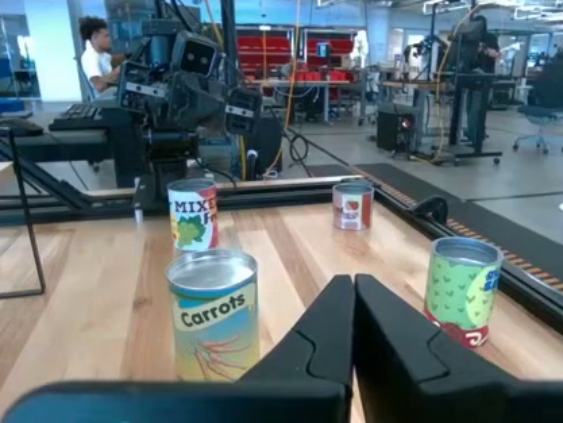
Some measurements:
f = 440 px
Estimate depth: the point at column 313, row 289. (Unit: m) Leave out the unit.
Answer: 0.499
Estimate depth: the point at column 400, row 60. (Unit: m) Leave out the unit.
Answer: 4.919
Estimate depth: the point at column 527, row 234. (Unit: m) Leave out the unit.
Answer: 3.058
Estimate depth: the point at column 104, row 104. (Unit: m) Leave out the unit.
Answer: 1.117
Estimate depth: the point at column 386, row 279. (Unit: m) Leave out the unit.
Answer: 0.520
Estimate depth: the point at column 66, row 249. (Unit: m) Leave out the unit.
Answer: 0.620
